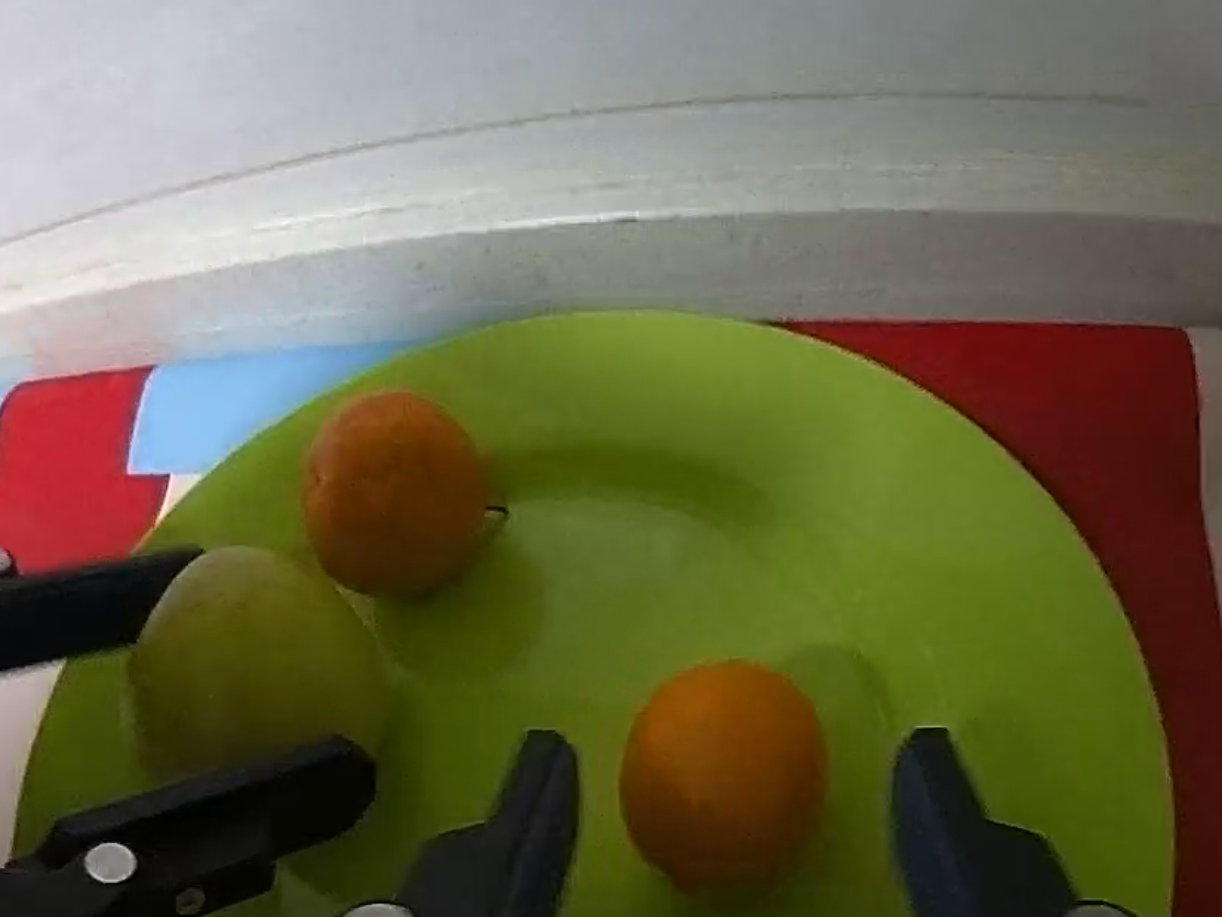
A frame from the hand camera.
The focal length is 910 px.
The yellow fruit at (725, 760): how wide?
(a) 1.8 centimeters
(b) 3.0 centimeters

(b)

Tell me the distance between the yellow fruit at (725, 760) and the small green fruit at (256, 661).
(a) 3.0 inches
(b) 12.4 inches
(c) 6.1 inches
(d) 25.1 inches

(a)

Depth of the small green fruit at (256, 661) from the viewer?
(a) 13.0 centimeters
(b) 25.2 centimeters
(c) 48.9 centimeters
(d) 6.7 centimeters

(a)

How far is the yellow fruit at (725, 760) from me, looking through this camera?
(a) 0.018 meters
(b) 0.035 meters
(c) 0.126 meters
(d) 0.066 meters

(c)

